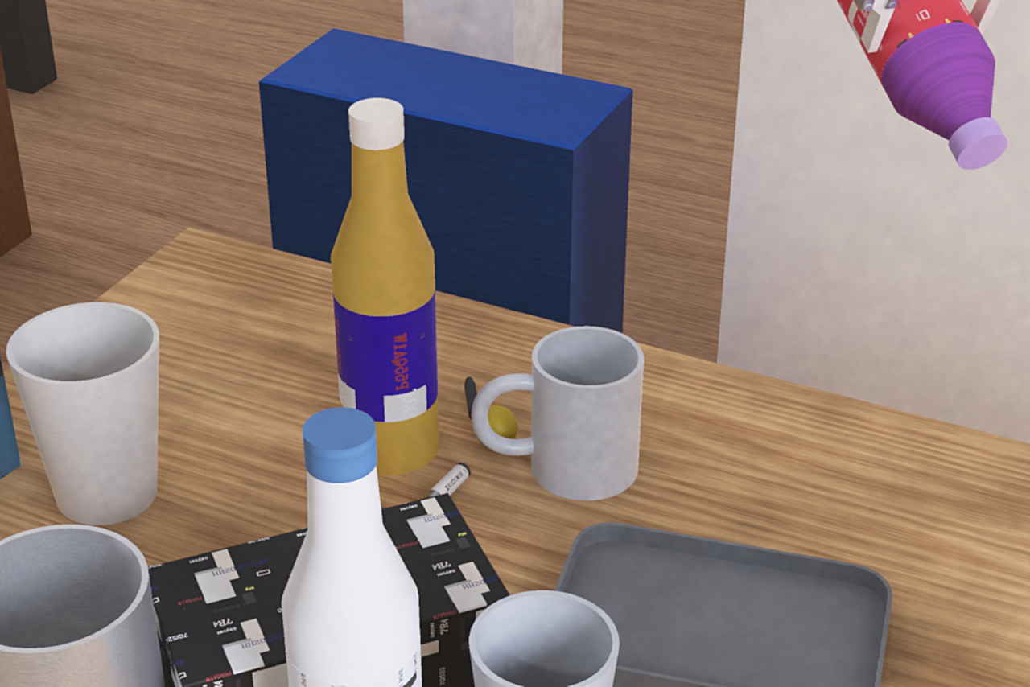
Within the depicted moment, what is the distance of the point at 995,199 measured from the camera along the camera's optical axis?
2250 mm

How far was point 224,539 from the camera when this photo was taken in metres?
1.025

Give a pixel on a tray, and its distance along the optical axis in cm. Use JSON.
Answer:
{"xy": [729, 610], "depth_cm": 97.0}

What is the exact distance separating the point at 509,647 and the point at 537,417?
23.7cm

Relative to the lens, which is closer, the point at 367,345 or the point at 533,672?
the point at 533,672

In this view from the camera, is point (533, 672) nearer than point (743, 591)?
Yes

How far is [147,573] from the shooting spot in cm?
83.1

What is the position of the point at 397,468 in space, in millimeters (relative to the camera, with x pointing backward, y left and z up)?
(-1075, 71, -76)

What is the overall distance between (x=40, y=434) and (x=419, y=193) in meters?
1.388

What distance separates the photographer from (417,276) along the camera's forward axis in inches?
39.72

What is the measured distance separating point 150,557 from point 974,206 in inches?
59.78

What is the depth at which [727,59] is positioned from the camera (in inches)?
152.37

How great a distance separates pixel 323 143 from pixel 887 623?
157.1cm

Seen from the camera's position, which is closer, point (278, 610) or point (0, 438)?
point (278, 610)

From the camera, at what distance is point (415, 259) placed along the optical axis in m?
1.006

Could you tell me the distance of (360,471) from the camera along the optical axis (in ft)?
2.371

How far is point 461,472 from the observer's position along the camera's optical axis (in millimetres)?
1064

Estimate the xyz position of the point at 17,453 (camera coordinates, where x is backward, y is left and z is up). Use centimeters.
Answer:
(-107.6, 30.4, -6.7)
